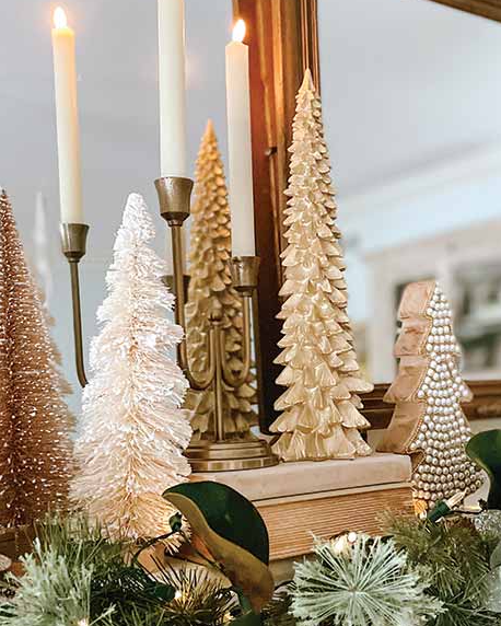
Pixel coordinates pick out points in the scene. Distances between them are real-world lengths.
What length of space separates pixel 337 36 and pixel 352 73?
1.8 inches

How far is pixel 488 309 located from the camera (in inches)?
46.0

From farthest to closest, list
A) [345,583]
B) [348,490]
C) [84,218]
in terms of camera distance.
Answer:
[84,218] > [348,490] > [345,583]

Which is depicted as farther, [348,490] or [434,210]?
[434,210]

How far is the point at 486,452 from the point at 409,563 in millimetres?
153

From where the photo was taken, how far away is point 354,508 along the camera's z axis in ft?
2.24

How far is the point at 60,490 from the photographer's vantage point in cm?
70

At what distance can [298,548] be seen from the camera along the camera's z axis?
639 mm

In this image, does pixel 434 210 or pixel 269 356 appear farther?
pixel 434 210

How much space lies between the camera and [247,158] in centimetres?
75

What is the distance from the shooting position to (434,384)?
2.59 feet

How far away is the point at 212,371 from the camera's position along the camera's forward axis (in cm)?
76

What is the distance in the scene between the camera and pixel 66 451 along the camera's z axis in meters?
0.71

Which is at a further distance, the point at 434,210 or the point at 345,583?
the point at 434,210

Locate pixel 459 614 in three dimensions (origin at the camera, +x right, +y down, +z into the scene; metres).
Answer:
(0.16, 0.23, 0.60)

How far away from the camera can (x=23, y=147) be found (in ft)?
2.59

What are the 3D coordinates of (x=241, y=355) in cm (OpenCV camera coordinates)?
(-1, 4, 78)

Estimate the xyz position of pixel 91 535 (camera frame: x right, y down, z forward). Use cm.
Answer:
(-11, 16, 57)

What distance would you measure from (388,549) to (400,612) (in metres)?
0.04

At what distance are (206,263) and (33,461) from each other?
246mm

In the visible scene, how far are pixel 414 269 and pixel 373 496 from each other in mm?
443

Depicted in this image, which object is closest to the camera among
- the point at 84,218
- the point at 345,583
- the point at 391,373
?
the point at 345,583

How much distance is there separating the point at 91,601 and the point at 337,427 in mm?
274
